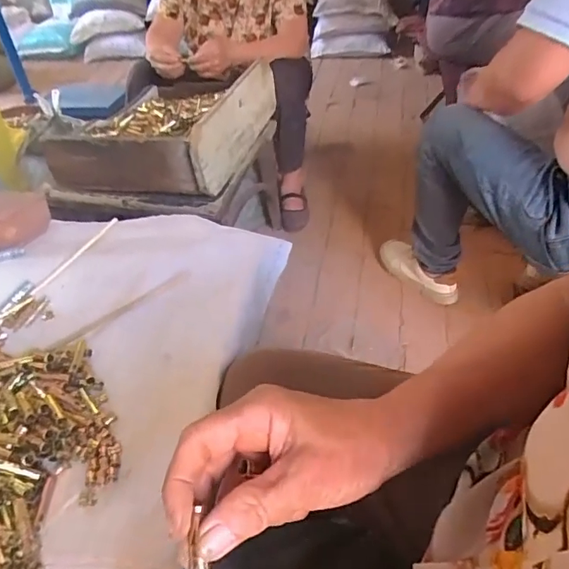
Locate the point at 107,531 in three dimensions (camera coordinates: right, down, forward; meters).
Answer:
(-0.131, 0.183, 0.354)

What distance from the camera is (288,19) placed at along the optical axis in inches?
53.31

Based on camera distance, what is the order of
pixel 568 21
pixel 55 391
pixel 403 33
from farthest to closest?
pixel 403 33 → pixel 568 21 → pixel 55 391

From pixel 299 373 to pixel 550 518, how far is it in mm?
253

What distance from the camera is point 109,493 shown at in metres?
0.376

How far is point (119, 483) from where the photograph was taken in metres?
0.381

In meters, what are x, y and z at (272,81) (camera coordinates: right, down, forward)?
(-0.032, -0.522, 1.230)

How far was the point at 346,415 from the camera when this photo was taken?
0.877 ft

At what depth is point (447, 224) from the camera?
1136mm

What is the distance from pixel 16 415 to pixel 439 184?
89.8cm

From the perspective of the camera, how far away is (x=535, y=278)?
121.5cm

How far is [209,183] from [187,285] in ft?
1.445

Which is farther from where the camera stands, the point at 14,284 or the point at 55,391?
the point at 14,284

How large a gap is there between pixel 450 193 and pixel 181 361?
0.815 meters

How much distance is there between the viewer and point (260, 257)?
608mm

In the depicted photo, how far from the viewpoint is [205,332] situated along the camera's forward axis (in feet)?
1.640

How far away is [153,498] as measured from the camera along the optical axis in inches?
14.37

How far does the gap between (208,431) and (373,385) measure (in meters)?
0.223

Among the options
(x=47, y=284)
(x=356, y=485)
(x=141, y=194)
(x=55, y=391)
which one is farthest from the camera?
(x=141, y=194)

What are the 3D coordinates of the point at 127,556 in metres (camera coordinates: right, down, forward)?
(-0.112, 0.193, 0.339)

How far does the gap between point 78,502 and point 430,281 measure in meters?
1.034

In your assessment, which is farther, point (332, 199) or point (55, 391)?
point (332, 199)

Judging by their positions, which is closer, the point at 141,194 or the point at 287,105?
the point at 141,194
